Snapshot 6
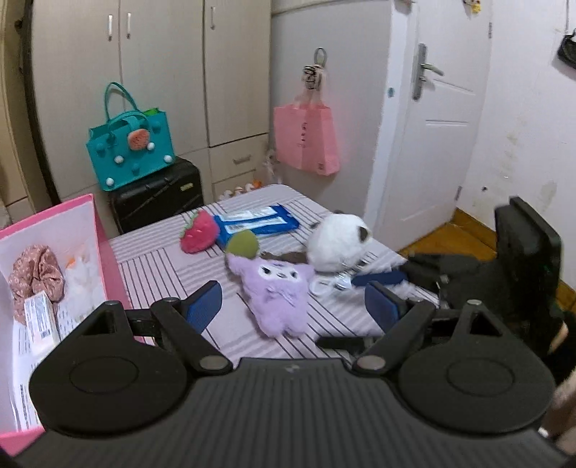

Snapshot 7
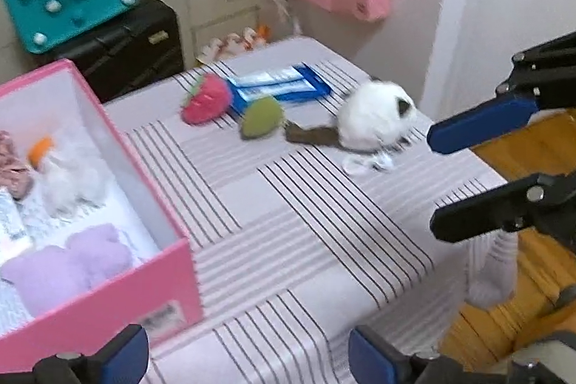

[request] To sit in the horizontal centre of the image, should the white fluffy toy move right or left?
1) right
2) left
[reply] 1
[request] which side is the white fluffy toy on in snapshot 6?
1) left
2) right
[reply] 1
